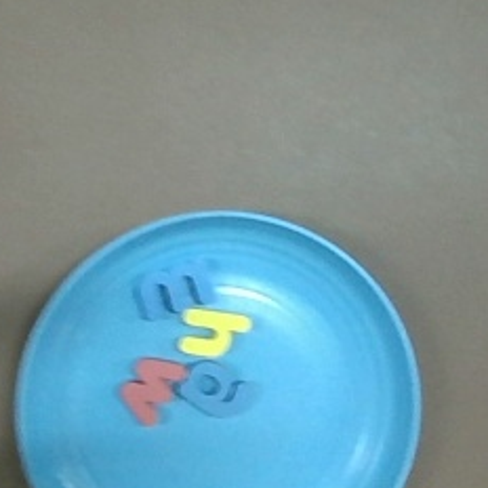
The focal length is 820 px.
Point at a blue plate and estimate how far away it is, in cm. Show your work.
Location: (217, 400)
Opposite edges: (15, 409), (419, 409)
Apparent size = 419 − 15 = 404 px
Real size ≈ 19.8 cm
Distance from the camera = focal length × real size ÷ apparent size = 820 × 19.8 ÷ 404 = 40.2 cm
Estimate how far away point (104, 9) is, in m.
0.40
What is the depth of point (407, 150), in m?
0.42
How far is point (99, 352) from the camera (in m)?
0.41
